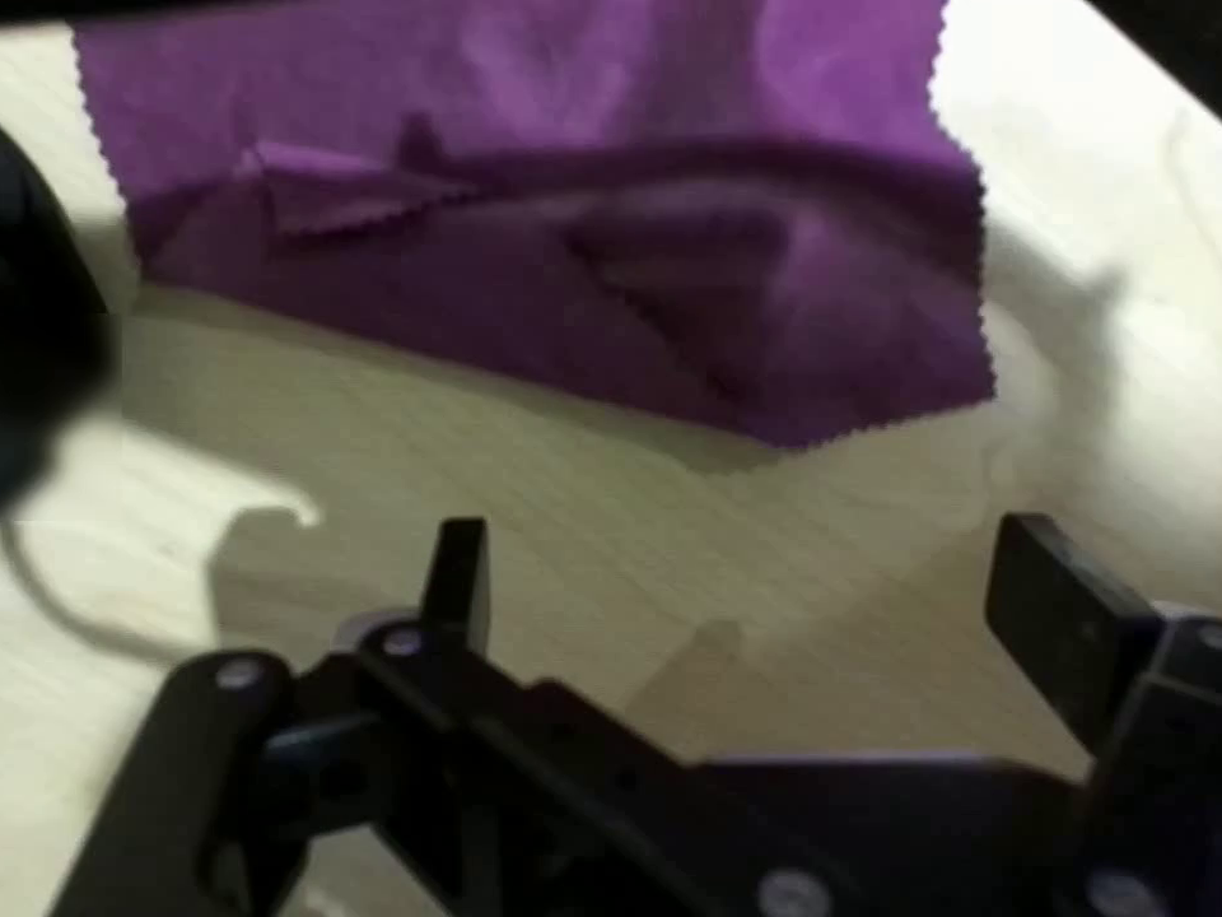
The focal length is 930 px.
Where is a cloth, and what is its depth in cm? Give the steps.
Position in the image: (623, 199)
Edge pixels: (131, 223), (980, 223)
Size in pixels = 980 - 131 = 849 px
Real size ~ 17.3 cm
Distance from the camera = focal length * real size / size in pixels = 930 * 17.3 / 849 = 19.0 cm
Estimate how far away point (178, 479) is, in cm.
21.5
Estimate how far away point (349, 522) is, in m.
0.22
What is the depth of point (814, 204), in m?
0.19
